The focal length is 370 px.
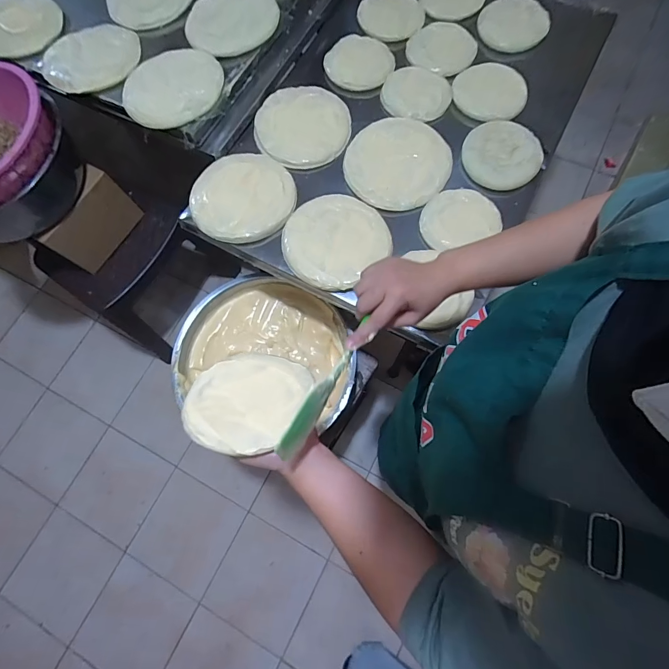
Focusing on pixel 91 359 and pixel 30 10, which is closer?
pixel 30 10

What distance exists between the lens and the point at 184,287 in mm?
1493

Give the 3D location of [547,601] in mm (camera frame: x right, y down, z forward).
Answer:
(115, 145, 202)

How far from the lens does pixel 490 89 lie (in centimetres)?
79.5

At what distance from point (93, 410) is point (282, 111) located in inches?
48.35

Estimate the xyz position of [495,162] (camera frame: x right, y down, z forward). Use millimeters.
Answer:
(317, -338, 733)

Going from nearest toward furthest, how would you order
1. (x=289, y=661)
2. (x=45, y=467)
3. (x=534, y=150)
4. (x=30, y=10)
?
(x=534, y=150) → (x=30, y=10) → (x=289, y=661) → (x=45, y=467)

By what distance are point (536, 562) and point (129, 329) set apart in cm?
117.1

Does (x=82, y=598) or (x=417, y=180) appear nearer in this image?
(x=417, y=180)

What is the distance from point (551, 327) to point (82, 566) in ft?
5.14

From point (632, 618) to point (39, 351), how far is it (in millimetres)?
1785

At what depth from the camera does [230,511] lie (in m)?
1.25

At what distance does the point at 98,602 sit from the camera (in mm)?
1178

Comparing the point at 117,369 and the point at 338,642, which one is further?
the point at 117,369

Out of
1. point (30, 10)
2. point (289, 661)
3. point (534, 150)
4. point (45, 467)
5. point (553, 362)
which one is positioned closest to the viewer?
point (553, 362)

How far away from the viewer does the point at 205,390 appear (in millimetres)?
442

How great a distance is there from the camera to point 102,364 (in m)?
1.42

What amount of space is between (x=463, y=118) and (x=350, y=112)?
9.42 inches

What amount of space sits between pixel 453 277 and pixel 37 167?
35.16 inches

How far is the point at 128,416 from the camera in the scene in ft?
4.46

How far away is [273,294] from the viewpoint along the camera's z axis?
0.87 m

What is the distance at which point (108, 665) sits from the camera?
44.79 inches

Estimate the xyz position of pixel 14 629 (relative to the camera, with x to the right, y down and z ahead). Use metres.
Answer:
(-1.005, 0.927, 1.167)
